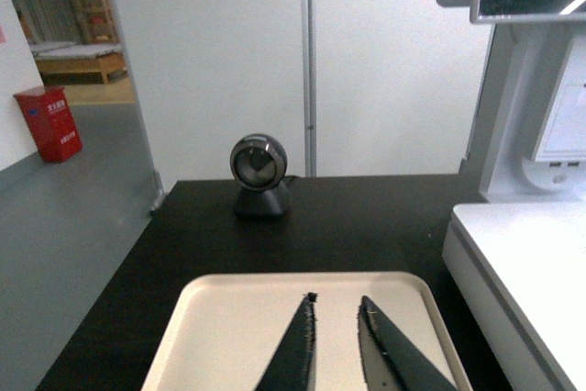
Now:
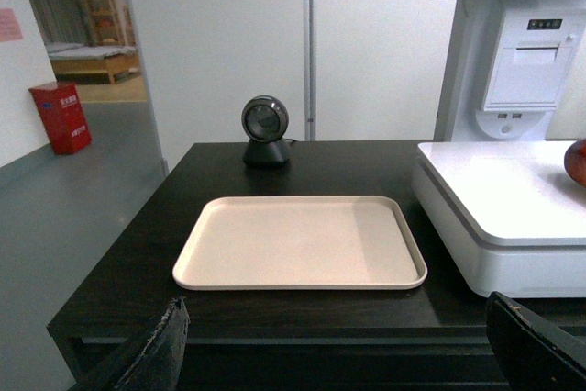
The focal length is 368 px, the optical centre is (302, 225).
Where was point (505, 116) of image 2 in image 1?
[559, 164]
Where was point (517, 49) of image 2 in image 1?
[584, 86]
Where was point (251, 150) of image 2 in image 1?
[243, 199]
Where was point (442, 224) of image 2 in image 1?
[498, 340]
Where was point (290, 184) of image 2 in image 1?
[290, 247]
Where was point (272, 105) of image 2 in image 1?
[267, 147]
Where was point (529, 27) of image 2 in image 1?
out of view
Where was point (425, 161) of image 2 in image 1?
[464, 234]
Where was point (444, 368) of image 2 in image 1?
out of view
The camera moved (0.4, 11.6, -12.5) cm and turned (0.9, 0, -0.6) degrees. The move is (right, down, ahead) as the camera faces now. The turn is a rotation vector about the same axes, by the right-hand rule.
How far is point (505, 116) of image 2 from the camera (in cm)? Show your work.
Same point in image 1: (559, 164)
Lens distortion: small
With the camera's turn undone = (559, 164) rotated by (-0.9, 0, 0.6) degrees = (559, 173)
Disparity in y = 173 - 116 = 57 px
Pixels from centre = 173 - 225 = -52 px
Depth = (focal length * move down - pixels from centre * move ahead) / disparity = (368 * 11.6 - (-52) * (-12.5)) / 57 = (4268.8 - 650) / 57 = 3618.8 / 57 = 63.5 cm
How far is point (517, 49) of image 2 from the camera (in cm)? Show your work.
Same point in image 1: (584, 86)
Lens distortion: small
With the camera's turn undone = (584, 86) rotated by (-0.9, 0, 0.6) degrees = (584, 96)
Disparity in x = 584 - 517 = 67 px
Pixels from centre = 584 - 302 = 282 px
Depth = (focal length * move right - pixels from centre * move ahead) / disparity = (368 * 0.4 - 282 * (-12.5)) / 67 = (147.2 - (-3525)) / 67 = 3672.2 / 67 = 54.8 cm
